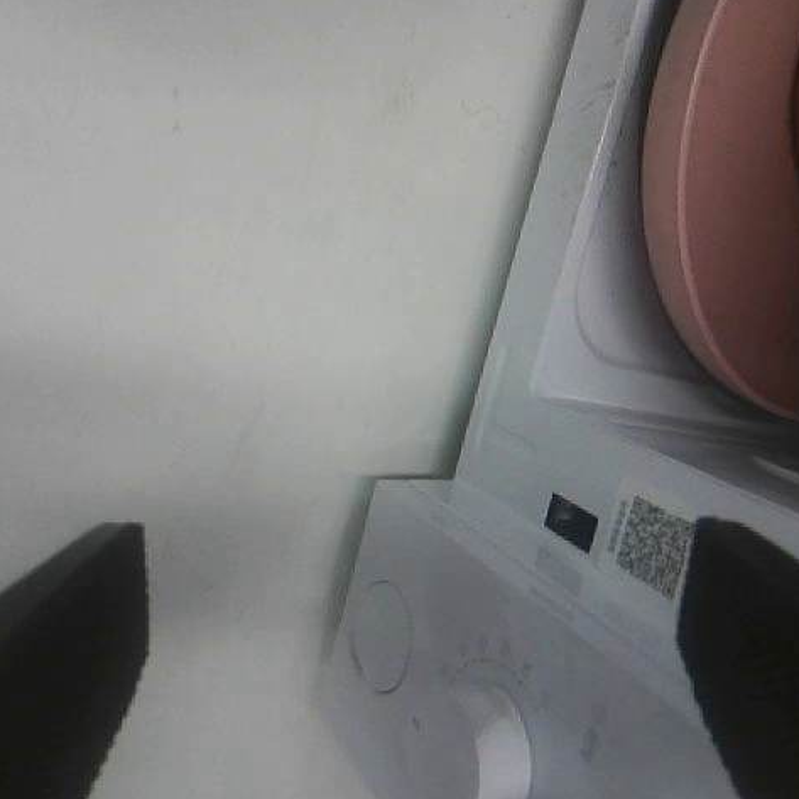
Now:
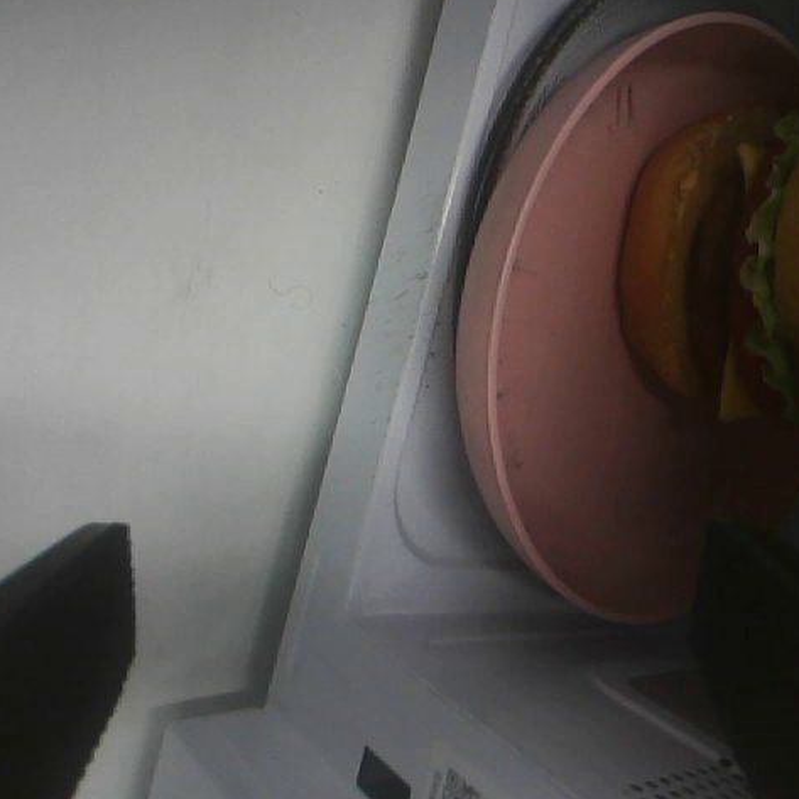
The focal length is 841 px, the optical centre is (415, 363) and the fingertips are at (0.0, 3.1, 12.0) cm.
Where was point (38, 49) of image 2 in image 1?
out of view
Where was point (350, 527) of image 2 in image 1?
[535, 320]
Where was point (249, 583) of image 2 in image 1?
[437, 385]
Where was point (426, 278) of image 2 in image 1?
[613, 86]
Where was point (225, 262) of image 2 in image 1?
[426, 80]
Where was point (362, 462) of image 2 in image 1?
[547, 261]
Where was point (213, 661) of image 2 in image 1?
[406, 448]
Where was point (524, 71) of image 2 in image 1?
out of view
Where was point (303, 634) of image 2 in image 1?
[492, 411]
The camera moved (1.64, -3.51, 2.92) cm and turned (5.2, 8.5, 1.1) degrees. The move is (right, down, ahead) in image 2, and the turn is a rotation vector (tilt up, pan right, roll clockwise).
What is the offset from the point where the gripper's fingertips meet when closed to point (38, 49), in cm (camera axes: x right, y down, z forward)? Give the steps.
Match in image 1: out of view, so can't triangulate
Depth by eye: about 21.5 cm
Right of the camera: about -9.5 cm
Down from the camera: about -7.9 cm
Offset = (right, down, depth) - fingertips = (-9.5, -7.9, 21.5) - (0.0, 3.1, 12.0) = (-9.5, -11.0, 9.5) cm
Would closing now pinch that exact spot? no
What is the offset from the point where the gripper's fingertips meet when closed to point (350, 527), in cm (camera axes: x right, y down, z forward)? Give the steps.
Match in image 1: (535, 320)
Lens distortion: small
Corrected for the turn = (535, 320) rotated by (-5.2, -8.5, -1.1) degrees = (409, 395)
Disparity in y = 395 - 527 = -132 px
Pixels from centre = 395 - 363 = 32 px
Depth = (focal length * move down - pixels from centre * move ahead) / disparity = (841 * (-3.51) - 32 * 2.92) / (-132) = (-2951.91 - 93.44) / (-132) = -3045.35 / (-132) = 23.1 cm
Right of the camera = (x - centre x) * depth / focal length = (350 - 415) * 23.1 / 841 = -1.8 cm
Down from the camera = (y - centre y) * depth / focal length = (527 - 363) * 23.1 / 841 = 4.5 cm
Offset = (right, down, depth) - fingertips = (-1.8, 4.5, 23.1) - (0.0, 3.1, 12.0) = (-1.8, 1.4, 11.1) cm
Would closing now pinch that exact spot? no
